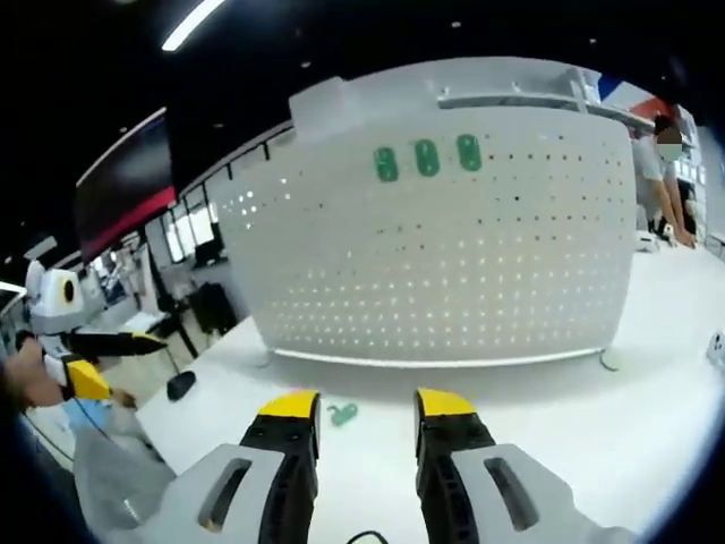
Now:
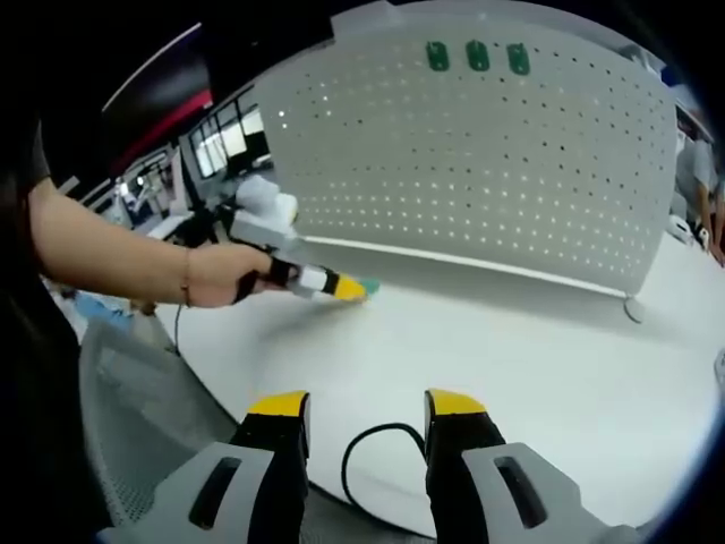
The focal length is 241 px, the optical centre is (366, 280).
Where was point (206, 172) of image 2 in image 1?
[177, 257]
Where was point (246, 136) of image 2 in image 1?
[213, 224]
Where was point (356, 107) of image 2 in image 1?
[310, 225]
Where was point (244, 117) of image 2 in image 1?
[210, 203]
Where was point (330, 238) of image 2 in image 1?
[300, 352]
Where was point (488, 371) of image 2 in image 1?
hidden
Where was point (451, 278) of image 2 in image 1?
[423, 385]
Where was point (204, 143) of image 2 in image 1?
[174, 225]
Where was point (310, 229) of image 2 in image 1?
[280, 342]
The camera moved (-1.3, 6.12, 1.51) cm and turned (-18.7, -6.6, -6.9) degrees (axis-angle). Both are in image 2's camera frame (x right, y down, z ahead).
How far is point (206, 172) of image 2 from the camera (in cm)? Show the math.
Same point in image 1: (177, 257)
Lens distortion: too large to triangulate
Depth ≈ 413.2 cm
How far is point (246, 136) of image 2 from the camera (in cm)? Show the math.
Same point in image 1: (213, 224)
Lens distortion: too large to triangulate
Depth ≈ 224.6 cm
